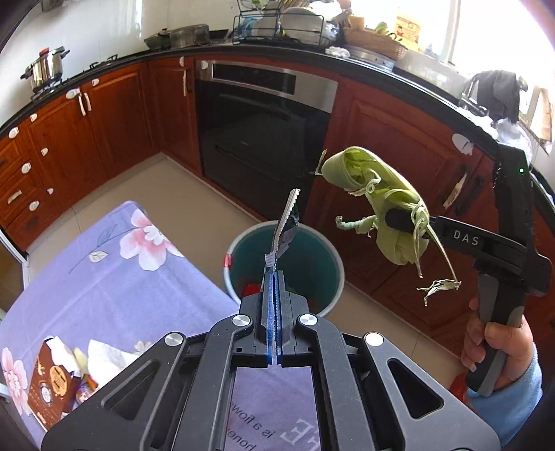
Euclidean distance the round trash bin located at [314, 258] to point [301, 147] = 12.5 inches.
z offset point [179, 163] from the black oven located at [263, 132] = 21.8 inches.
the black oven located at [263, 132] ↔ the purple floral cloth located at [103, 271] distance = 23.2 inches.
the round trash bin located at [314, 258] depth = 19.4 inches.
